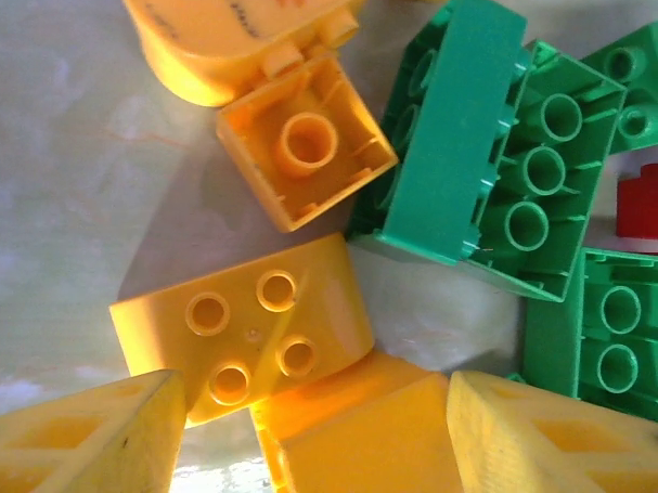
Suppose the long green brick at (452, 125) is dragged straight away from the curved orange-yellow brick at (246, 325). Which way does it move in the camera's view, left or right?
Right.

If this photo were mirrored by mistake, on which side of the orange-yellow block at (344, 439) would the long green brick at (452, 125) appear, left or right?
Left.

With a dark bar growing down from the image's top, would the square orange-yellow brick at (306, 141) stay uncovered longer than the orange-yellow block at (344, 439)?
No.

